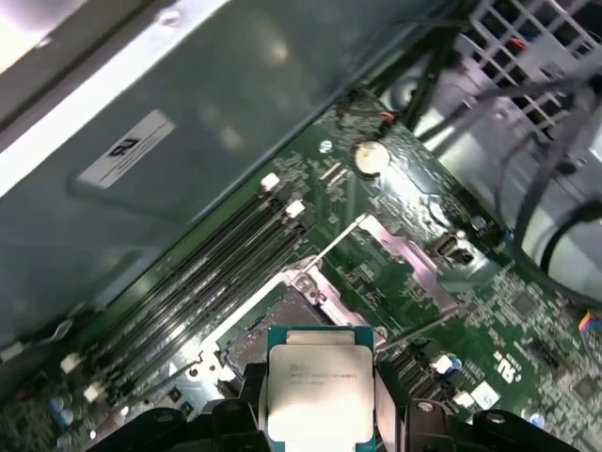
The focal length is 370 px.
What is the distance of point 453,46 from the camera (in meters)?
0.236

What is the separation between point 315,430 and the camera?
149 mm

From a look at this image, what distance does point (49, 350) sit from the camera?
20.9 cm

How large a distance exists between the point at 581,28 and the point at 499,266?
0.123 meters

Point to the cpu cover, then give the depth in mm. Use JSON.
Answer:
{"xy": [410, 258], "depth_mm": 218}

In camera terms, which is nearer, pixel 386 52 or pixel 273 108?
pixel 273 108

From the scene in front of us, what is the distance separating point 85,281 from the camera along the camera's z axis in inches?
6.81

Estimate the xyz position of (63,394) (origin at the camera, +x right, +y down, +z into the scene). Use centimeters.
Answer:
(-13.7, 9.5, 21.5)

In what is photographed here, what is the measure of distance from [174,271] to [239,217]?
0.160ft

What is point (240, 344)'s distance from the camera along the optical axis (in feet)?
0.698

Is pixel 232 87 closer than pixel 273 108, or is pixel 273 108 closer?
pixel 232 87

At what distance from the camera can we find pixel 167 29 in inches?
2.93

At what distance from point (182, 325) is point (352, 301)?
100 mm

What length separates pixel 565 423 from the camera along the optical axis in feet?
0.688

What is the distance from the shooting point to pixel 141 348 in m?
0.215

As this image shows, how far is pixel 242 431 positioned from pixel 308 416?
62mm

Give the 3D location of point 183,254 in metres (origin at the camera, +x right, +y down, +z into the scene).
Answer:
(-0.068, 0.015, 0.220)

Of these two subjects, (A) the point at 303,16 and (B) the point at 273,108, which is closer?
(A) the point at 303,16
